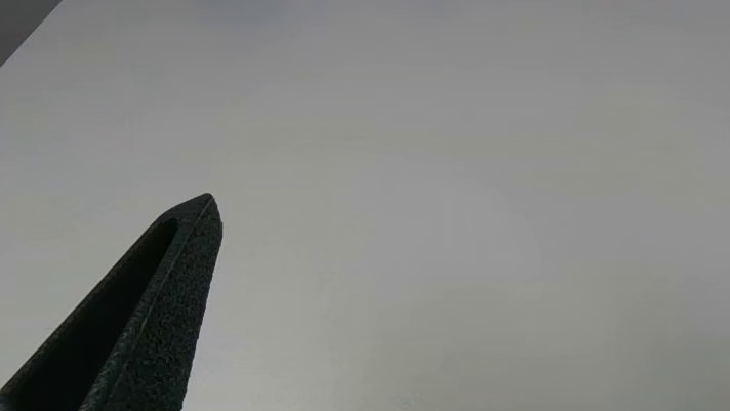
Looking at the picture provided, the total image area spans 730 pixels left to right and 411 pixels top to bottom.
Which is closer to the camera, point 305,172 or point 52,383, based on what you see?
point 52,383

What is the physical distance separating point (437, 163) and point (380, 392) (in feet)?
0.441

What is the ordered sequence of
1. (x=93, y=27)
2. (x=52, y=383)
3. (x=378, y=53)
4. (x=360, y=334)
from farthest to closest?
(x=93, y=27), (x=378, y=53), (x=360, y=334), (x=52, y=383)

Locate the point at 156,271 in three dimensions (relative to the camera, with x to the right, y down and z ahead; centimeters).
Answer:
(-3.0, 1.0, 10.1)

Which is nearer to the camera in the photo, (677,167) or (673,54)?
(677,167)

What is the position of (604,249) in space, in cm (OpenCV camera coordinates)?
(10.6, 1.9, 28.3)

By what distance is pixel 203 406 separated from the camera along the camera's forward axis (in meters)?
0.248

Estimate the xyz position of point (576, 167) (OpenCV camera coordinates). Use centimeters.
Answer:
(10.7, -1.9, 32.4)

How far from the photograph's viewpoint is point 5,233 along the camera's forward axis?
33.3 centimetres

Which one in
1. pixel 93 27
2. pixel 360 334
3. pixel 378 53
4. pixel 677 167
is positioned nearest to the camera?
pixel 360 334

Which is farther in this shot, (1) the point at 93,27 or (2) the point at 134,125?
(1) the point at 93,27

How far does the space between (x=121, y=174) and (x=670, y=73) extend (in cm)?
31.1

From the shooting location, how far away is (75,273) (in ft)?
1.009

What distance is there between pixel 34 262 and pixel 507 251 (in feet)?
0.701

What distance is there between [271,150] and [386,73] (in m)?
0.090

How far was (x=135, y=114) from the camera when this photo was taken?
0.396 meters

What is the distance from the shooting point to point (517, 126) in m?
0.354

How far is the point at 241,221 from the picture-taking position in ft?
1.055

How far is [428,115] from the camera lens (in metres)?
0.367

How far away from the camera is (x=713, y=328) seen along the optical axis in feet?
0.808

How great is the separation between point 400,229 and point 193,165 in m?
0.120

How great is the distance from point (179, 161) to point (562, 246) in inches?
7.96

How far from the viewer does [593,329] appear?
25.3 centimetres
